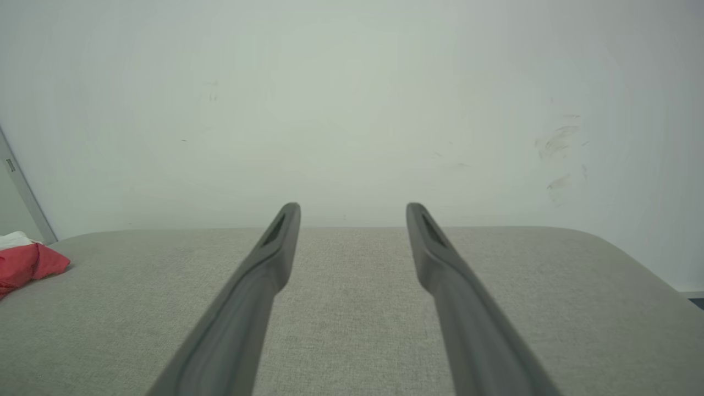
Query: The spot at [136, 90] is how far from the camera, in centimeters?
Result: Looks like 61.7 centimeters.
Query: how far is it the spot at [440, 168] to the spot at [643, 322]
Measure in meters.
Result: Roughly 0.397 meters in a straight line.
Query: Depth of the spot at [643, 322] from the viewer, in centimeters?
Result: 25.9 centimeters from the camera.
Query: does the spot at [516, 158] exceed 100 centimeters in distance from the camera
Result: no
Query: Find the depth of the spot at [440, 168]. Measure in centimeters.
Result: About 59.0 centimeters from the camera.
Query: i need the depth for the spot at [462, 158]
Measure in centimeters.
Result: Somewhere near 57.5 centimeters.
